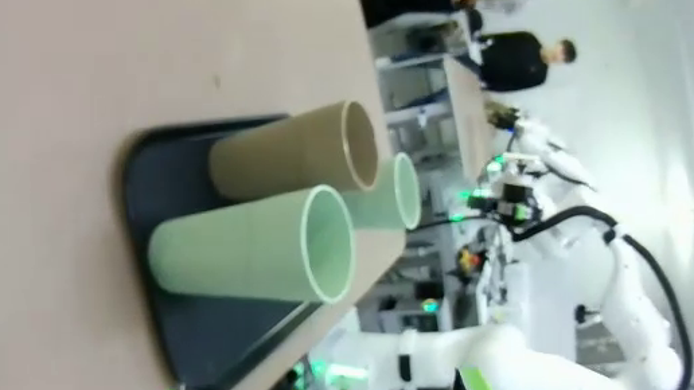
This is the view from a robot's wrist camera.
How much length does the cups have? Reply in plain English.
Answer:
I'd say 173 millimetres.
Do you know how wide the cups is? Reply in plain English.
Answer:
73 millimetres
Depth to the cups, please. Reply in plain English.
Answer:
Around 353 millimetres.
